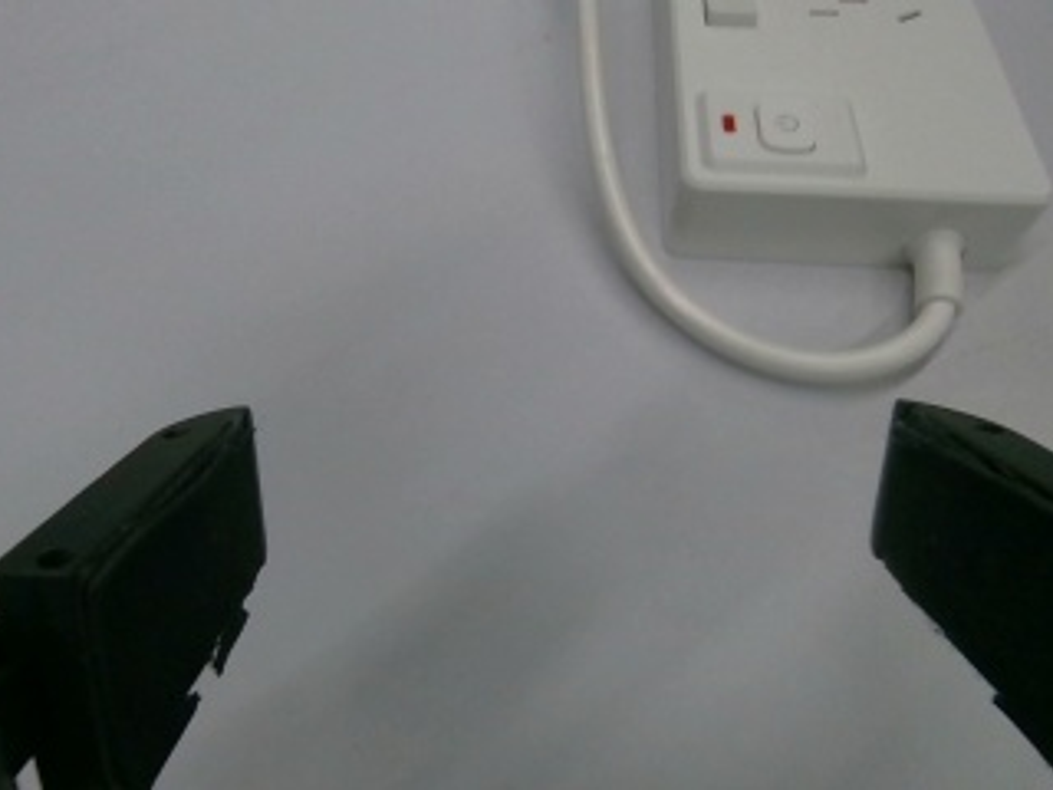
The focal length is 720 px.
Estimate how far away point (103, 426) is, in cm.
16.8
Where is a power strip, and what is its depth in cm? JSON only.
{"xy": [850, 143], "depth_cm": 17.1}
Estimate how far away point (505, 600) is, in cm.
14.5
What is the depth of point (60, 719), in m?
0.061
